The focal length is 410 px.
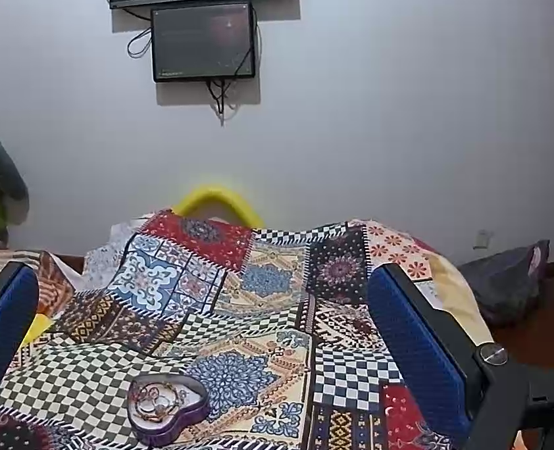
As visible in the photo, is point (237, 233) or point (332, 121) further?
point (332, 121)

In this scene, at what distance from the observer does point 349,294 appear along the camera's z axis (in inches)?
32.91

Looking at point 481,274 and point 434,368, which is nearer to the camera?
point 434,368

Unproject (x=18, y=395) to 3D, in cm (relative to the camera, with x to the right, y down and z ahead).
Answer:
(-33.5, 25.5, 44.5)

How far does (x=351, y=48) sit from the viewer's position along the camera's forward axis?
1.465 m

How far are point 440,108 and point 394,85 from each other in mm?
227

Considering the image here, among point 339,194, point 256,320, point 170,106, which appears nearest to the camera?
point 256,320

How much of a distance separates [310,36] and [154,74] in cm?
63.2

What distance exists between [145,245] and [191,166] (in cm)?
85.2

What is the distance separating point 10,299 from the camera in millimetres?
91

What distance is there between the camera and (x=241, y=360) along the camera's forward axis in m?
0.557

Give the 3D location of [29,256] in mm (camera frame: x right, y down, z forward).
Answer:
(-749, 124, 1085)

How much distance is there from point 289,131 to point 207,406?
1274mm

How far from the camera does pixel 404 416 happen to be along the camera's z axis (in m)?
0.435

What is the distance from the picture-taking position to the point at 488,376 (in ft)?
0.262

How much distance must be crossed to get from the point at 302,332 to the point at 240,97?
1141 mm

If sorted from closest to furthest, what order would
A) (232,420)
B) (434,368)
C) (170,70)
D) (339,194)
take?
(434,368)
(232,420)
(170,70)
(339,194)

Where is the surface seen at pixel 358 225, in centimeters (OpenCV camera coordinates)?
(20.4, 0.6, 100.0)

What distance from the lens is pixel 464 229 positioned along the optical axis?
1741 mm

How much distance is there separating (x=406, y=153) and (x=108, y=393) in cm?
145.5

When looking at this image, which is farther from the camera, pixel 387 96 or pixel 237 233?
pixel 387 96

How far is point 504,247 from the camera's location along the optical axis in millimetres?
1781

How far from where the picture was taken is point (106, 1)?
1379 millimetres
